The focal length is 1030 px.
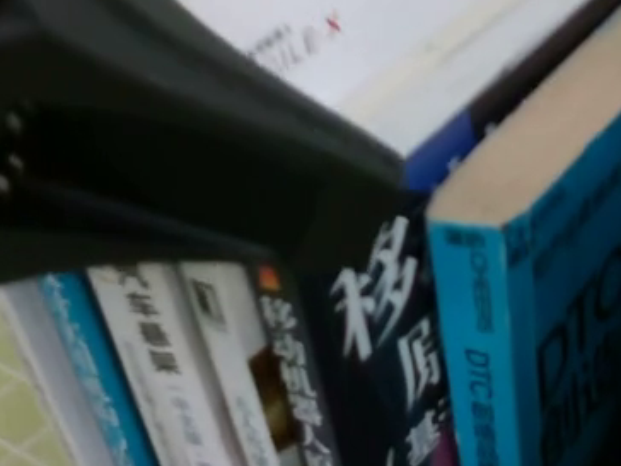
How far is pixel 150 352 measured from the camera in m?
0.26

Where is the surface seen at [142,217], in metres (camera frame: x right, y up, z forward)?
(-0.028, 0.003, 0.176)

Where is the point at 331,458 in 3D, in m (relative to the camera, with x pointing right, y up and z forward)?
(0.005, -0.056, 0.252)

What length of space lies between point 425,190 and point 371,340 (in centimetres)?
3.9

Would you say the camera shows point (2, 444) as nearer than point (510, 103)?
No

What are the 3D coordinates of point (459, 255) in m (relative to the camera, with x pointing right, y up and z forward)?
(0.035, -0.005, 0.240)

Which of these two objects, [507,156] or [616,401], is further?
[616,401]

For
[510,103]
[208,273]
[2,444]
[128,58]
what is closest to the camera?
[128,58]

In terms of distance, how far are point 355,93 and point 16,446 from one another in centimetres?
36.5

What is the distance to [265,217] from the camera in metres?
0.18

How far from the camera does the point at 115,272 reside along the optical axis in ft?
0.83

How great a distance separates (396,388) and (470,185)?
0.179ft

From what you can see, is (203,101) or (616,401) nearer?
(203,101)

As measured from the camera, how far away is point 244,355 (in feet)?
0.77

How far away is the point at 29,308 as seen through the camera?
307mm

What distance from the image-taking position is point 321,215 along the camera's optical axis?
180 mm

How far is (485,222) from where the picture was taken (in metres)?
0.23

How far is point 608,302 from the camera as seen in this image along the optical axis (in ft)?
0.96

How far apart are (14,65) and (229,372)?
11.6cm

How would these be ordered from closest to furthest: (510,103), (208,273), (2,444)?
(208,273) < (510,103) < (2,444)

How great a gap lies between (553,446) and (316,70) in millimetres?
124

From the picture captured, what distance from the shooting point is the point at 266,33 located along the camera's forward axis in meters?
0.24
